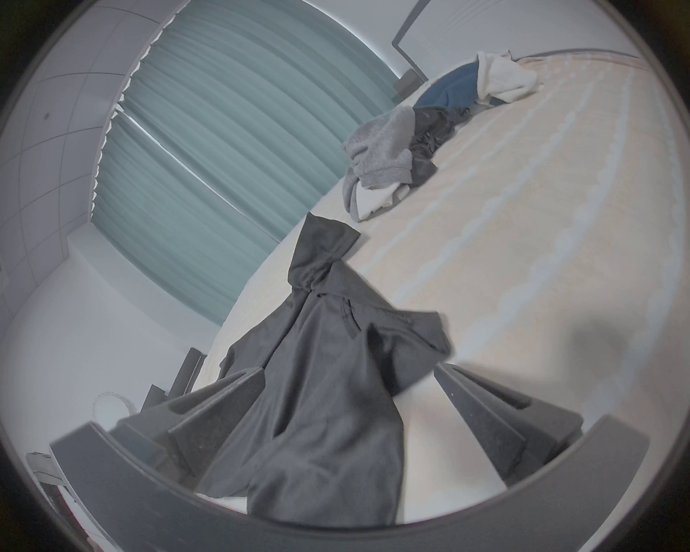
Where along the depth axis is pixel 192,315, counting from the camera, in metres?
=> about 2.027 m
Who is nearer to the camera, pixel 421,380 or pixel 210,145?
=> pixel 421,380
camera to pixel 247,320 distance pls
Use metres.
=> about 0.572 m
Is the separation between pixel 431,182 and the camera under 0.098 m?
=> no
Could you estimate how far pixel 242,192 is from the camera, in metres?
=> about 1.374 m
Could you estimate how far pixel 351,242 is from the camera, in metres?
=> about 0.264 m
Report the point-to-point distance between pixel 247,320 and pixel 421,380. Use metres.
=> about 0.605 m
